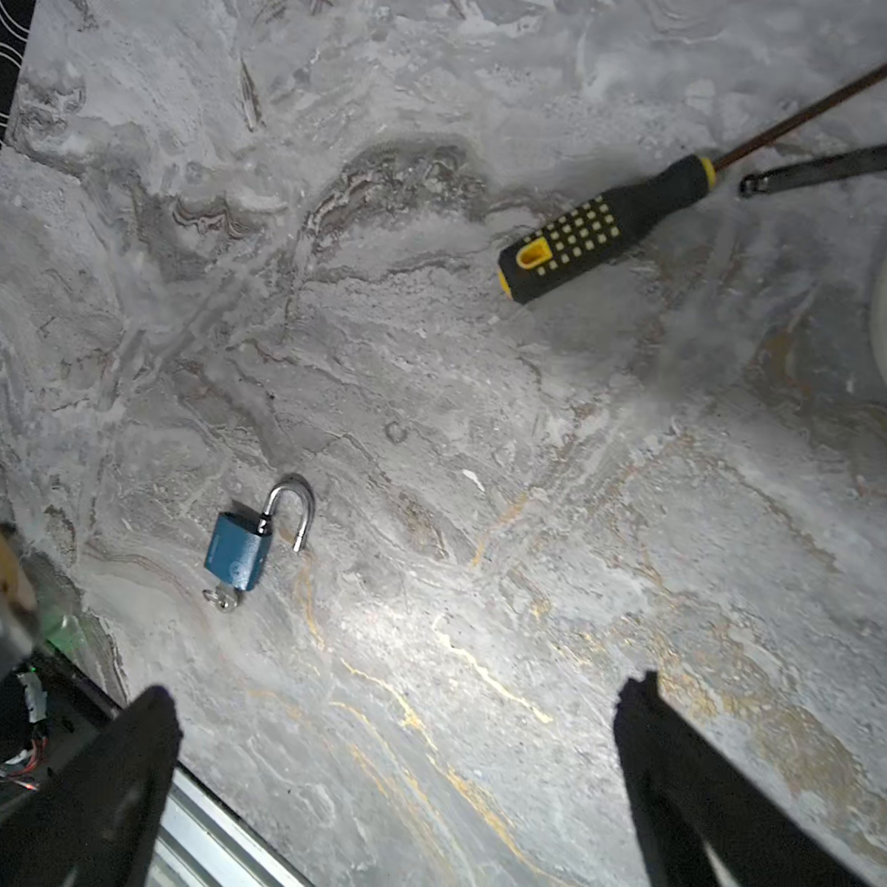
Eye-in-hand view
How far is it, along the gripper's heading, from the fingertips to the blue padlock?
about 183 mm

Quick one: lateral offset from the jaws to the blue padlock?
93 mm to the left

